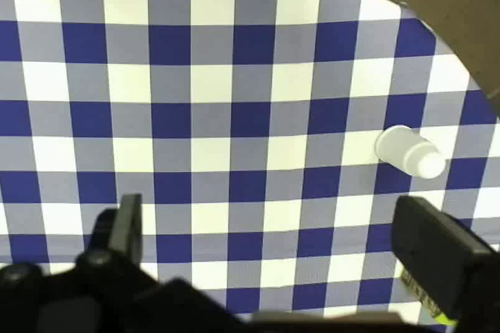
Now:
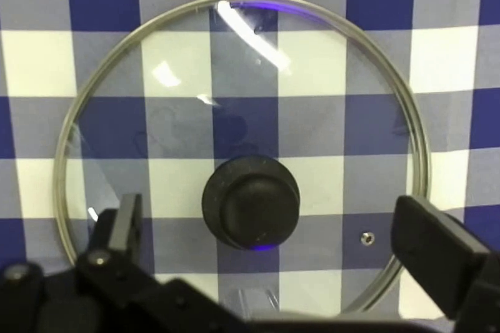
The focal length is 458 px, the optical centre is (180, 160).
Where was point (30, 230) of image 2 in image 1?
[50, 240]
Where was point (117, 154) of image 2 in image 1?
[100, 202]
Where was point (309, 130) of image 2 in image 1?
[210, 190]
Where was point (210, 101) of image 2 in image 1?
[153, 174]
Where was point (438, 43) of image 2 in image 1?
[284, 145]
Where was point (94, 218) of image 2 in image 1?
[86, 235]
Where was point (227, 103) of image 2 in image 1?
[163, 176]
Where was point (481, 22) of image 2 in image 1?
[309, 135]
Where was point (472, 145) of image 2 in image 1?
[304, 199]
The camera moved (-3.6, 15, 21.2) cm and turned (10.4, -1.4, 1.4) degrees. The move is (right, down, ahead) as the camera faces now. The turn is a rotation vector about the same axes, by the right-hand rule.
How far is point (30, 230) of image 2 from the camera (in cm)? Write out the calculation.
Match in image 1: (50, 240)
Lens distortion: small
With the camera's turn undone = (50, 240) rotated by (-10.4, 1.4, -1.4) degrees = (59, 332)
Shift in y = 332 - 230 = 102 px
Pixels from centre = 332 - 160 = 172 px
Depth = (focal length * move down - pixels from centre * move ahead) / shift = (458 * 15 - 172 * 21.2) / 102 = (6870 - 3646.4) / 102 = 3223.6 / 102 = 31.6 cm
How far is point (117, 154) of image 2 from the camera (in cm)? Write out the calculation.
Match in image 1: (100, 202)
Lens distortion: small
With the camera's turn undone = (100, 202) rotated by (-10.4, 1.4, -1.4) degrees = (111, 290)
Shift in y = 290 - 154 = 136 px
Pixels from centre = 290 - 160 = 130 px
Depth = (focal length * move down - pixels from centre * move ahead) / shift = (458 * 15 - 130 * 21.2) / 136 = (6870 - 2756) / 136 = 4114 / 136 = 30.2 cm
